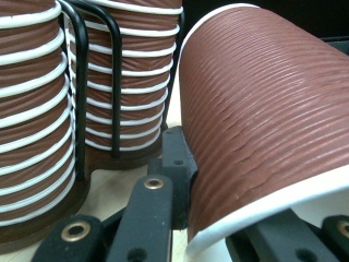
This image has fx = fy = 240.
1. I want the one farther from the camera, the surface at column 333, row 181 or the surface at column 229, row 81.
The surface at column 229, row 81
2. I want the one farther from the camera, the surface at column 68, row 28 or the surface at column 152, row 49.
The surface at column 152, row 49
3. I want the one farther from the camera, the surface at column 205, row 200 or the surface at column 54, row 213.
The surface at column 54, row 213
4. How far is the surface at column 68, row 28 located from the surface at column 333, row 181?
15.2 centimetres
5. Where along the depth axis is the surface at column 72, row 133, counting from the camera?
16.0 centimetres
